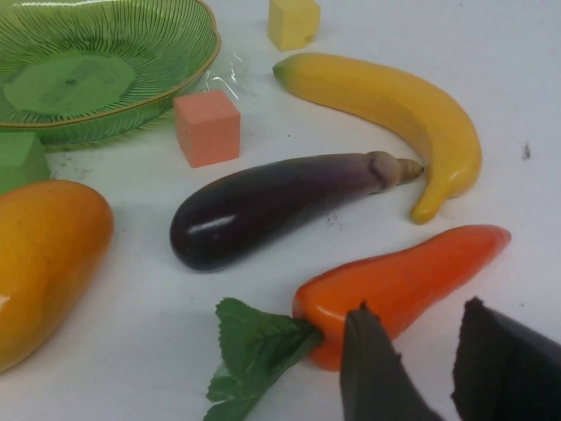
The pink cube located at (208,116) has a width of four centimetres.
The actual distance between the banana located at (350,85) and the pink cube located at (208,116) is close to eleven centimetres.
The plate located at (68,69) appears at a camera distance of forty-six centimetres.
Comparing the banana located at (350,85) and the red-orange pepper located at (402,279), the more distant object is the banana.
